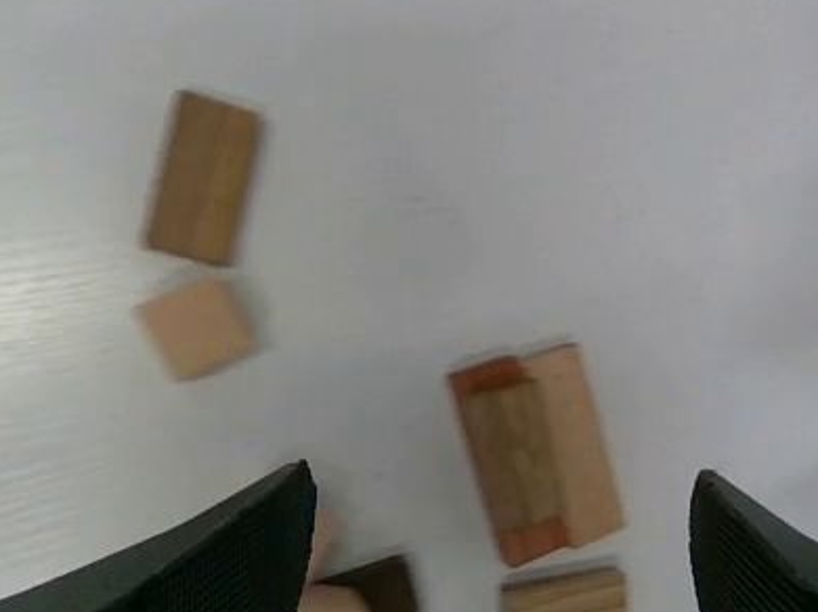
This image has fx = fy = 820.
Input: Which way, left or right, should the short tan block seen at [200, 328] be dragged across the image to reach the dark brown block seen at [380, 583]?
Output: right
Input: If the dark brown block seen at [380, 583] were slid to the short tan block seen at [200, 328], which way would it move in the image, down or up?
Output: up
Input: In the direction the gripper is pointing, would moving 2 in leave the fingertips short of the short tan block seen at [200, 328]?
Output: yes
